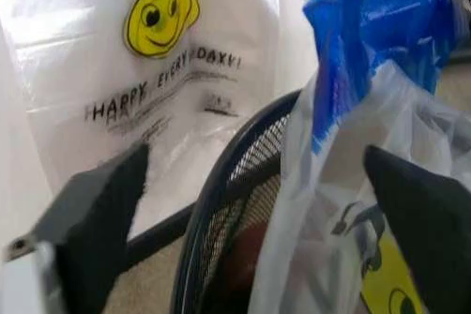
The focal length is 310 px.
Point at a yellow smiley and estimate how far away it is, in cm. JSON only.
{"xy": [164, 10], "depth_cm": 34.6}
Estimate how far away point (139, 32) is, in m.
0.333
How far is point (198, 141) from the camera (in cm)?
48.5
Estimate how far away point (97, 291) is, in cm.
8.4
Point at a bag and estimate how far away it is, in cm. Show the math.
Position in the image: (142, 33)
Edge pixels: (21, 82), (271, 82)
Span in pixels = 271 − 21 = 250 px
Actual span ≈ 28.8 cm
Distance = focal length × actual span / span in pixels = 310 × 28.8 / 250 = 35.7 cm
